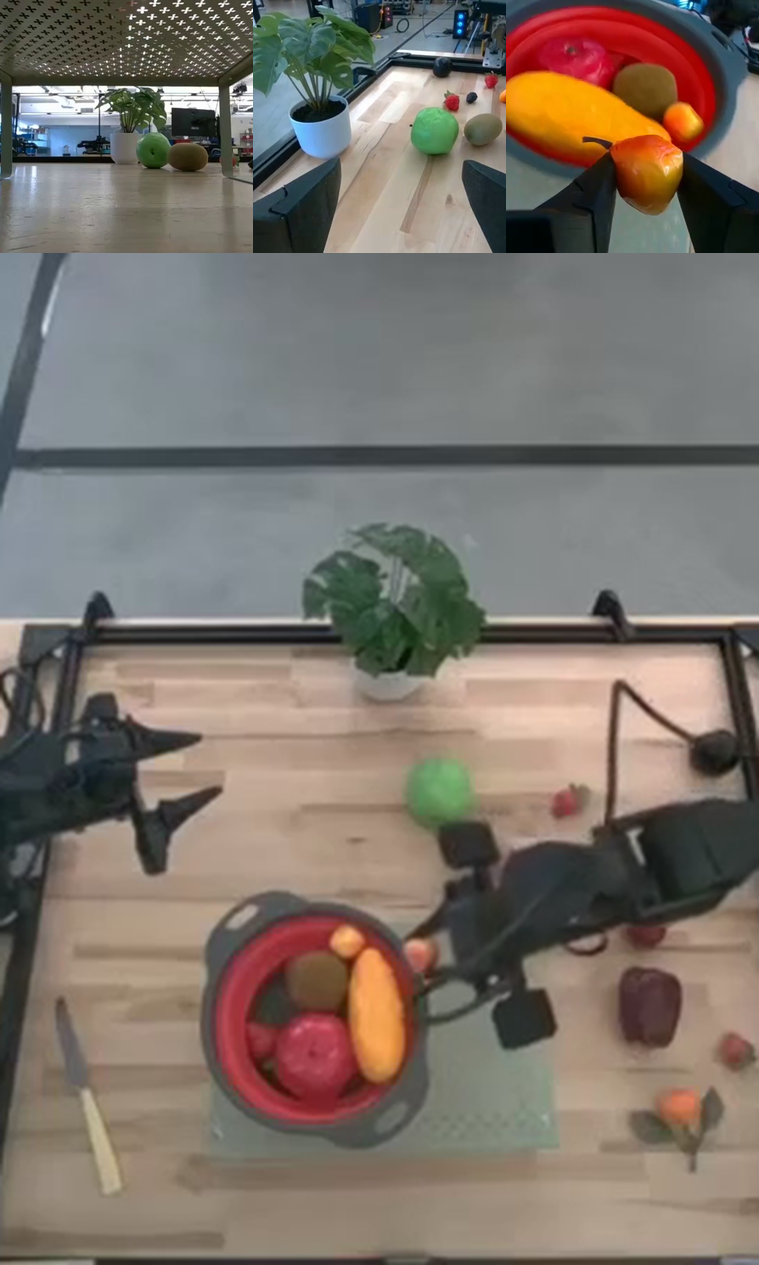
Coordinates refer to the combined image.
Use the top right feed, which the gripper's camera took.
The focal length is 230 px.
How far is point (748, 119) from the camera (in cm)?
45.9
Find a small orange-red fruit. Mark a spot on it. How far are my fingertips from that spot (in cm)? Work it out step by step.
Where the fingertips would meet: pixel (650, 164), depth ≈ 10.9 cm
Small orange-red fruit: pixel (646, 174), depth ≈ 8.5 cm
Forward = object depth − fingertip depth = 8.5 − 10.9 = -2.4 cm
Right of the fingertips ≈ -0.4 cm
Down from the fingertips ≈ 0.0 cm
Total distance = √(forward² + right² + down²) = √((-2.4)² + (-0.4)² + 0.0²) = 2.4 cm
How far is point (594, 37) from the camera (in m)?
0.24
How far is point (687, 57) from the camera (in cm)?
22.3
